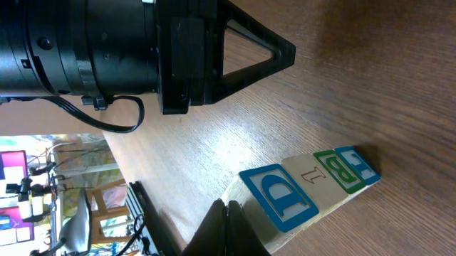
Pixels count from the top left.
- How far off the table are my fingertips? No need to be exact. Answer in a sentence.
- I'd estimate 5 inches.
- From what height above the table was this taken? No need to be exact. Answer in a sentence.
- The camera is at 7 inches.
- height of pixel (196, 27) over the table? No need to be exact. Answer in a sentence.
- It's 5 inches up.
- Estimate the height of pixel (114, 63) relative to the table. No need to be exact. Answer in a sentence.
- It's 6 inches up.
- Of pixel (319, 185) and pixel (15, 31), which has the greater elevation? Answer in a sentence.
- It's pixel (15, 31).
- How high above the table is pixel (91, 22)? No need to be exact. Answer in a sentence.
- Its height is 6 inches.
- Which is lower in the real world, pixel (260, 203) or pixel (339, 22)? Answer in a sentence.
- Pixel (339, 22) is lower.
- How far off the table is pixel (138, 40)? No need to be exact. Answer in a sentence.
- Its height is 6 inches.
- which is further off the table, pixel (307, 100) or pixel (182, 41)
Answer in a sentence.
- It's pixel (182, 41).
